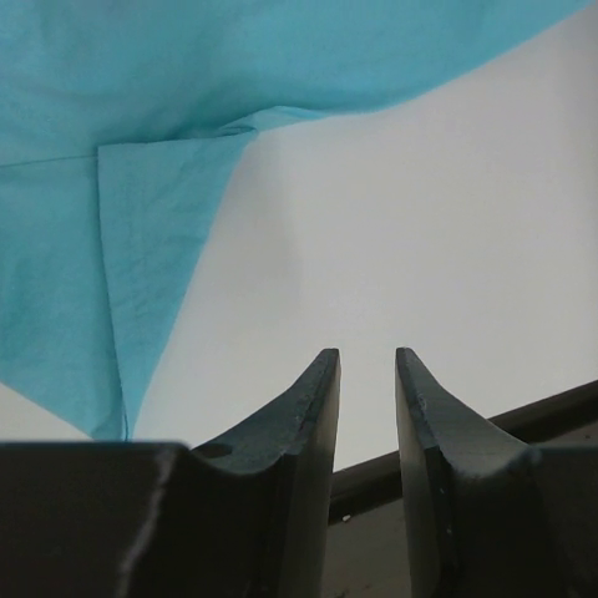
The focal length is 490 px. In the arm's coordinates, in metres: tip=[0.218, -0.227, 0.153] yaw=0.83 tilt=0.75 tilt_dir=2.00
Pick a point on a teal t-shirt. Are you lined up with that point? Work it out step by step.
Teal t-shirt: at (94, 125)
Going straight down, the gripper lands at: (281, 286)
Gap right in the image ≈ -0.088 m
Gap up in the image ≈ 0.086 m
Image right, in the arm's axes = (cos(yaw), sin(yaw)) = (cos(0.83), sin(0.83)) = (0.675, 0.738)
Image up, in the arm's axes = (-sin(yaw), cos(yaw)) = (-0.738, 0.675)
Move = gap right × image right + gap up × image up = -0.088 × (0.675, 0.738) + 0.086 × (-0.738, 0.675) = (-0.123, -0.007) m
New position = tip + move = (0.218, -0.227) + (-0.123, -0.007) = (0.095, -0.234) m
Length of the move = √((-0.123)² + (-0.007)²) = 0.123 m
Lined up (within 0.02 m)? 0.123 ≥ 0.02, so no
